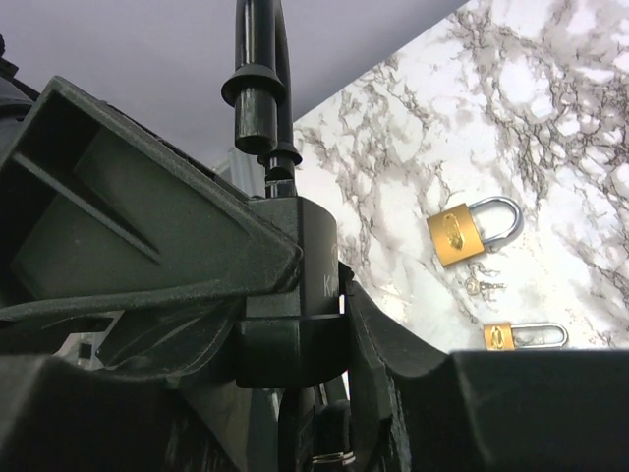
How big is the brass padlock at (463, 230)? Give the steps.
Actual span ≈ 10.0 cm
Edge pixels: (433, 242), (521, 210)
Span in pixels = √((521 − 433)² + (242 − 210)²) = 94 px
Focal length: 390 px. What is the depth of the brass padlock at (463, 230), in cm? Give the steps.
Depth = focal length × actual span / span in pixels = 390 × 10.0 / 94 = 41.5 cm
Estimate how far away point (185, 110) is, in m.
0.692
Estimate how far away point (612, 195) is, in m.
0.388
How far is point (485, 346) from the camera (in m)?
0.400
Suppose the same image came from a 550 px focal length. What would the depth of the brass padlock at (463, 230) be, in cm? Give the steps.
Depth = focal length × actual span / span in pixels = 550 × 10.0 / 94 = 58.5 cm
